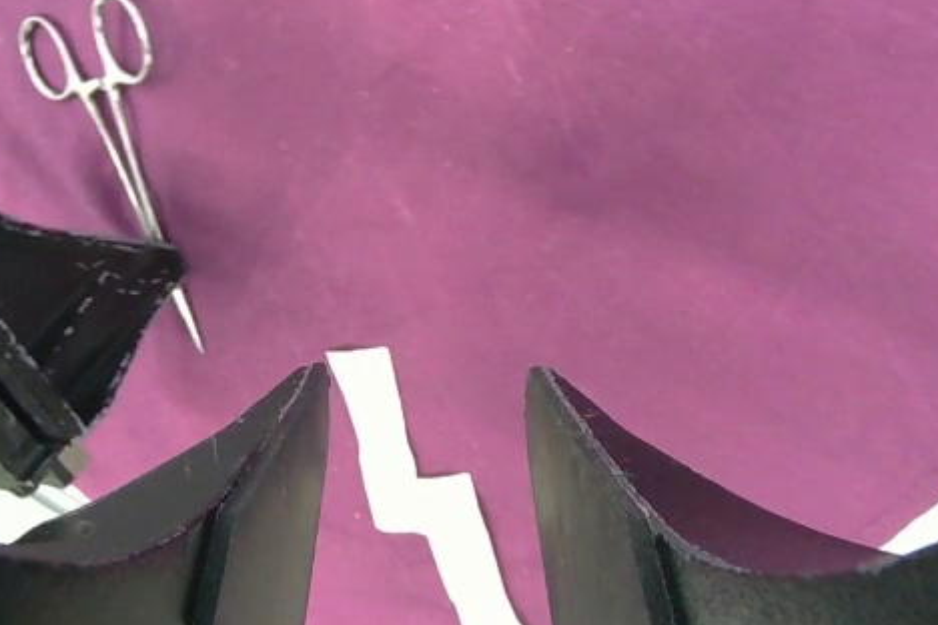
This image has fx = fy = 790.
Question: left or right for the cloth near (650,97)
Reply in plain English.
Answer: With the gripper as reference, the cloth near (650,97) sits to the right.

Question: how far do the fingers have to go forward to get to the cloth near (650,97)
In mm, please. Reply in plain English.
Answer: The gripper's remaining advance to be level with the cloth near (650,97) is 76mm.

